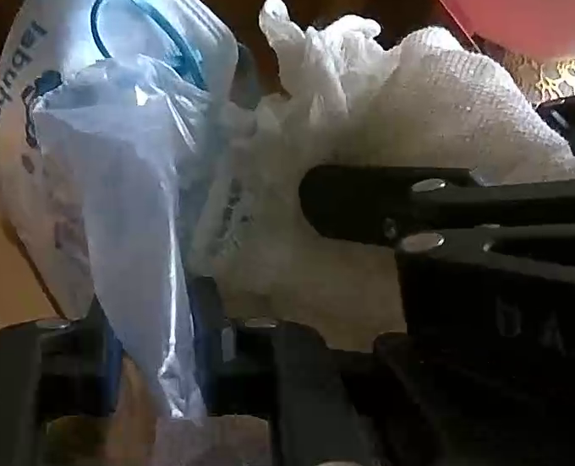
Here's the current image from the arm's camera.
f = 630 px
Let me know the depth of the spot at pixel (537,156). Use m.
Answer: Approx. 0.134 meters.
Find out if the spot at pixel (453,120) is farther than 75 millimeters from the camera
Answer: Yep.
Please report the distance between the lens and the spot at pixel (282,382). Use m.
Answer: Approx. 0.083 meters.
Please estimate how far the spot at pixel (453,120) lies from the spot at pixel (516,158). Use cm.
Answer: Approx. 1.7 centimeters.
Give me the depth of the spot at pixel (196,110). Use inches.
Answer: Approx. 5.9 inches.
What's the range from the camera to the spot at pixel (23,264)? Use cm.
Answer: Approx. 20.2 centimeters.
